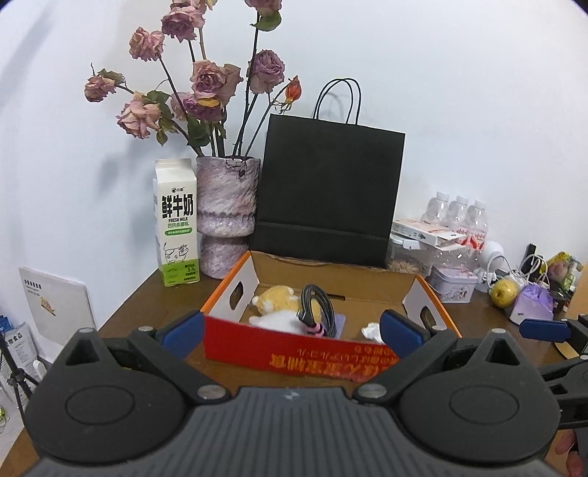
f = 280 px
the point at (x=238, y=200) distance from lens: 18.9 inches
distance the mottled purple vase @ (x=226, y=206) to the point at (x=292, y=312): 9.1 inches
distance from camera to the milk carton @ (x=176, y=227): 17.9 inches
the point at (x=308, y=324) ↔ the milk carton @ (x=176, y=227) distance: 11.4 inches
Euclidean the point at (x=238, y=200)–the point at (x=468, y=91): 24.3 inches
